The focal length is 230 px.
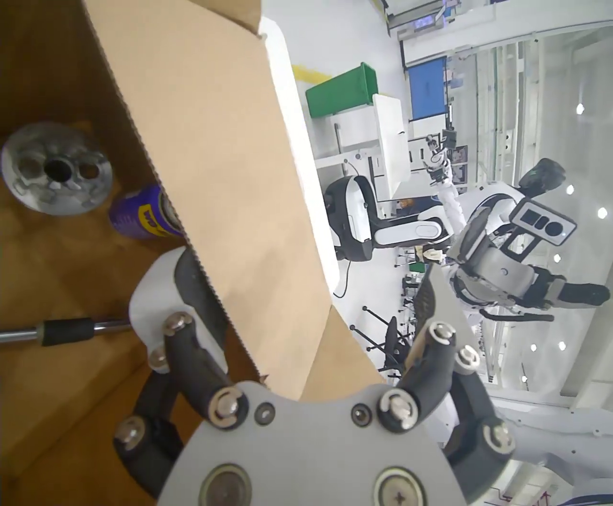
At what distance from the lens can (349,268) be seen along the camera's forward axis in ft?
8.02

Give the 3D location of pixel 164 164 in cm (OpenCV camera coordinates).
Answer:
(-5.6, -3.3, 8.4)

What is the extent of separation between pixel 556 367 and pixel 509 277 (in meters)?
6.96

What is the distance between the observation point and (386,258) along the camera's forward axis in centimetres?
379.8

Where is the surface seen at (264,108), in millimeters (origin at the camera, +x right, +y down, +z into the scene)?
(-33, -96, 149)

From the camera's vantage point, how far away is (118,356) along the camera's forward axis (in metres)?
0.20

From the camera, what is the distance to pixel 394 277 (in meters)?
4.26

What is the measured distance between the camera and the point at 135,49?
0.07 metres

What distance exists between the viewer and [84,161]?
0.466ft

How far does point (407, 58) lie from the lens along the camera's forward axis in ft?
17.82

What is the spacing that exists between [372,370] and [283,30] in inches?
82.66

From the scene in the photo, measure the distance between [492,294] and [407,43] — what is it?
7471 mm

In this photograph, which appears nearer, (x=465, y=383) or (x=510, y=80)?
(x=465, y=383)

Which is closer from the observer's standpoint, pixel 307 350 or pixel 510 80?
pixel 307 350

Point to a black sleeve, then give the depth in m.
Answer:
(62, 330), 0.156 m

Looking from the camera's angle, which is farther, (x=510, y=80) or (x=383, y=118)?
(x=510, y=80)

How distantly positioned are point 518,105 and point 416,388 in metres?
7.81

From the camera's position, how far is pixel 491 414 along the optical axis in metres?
0.07
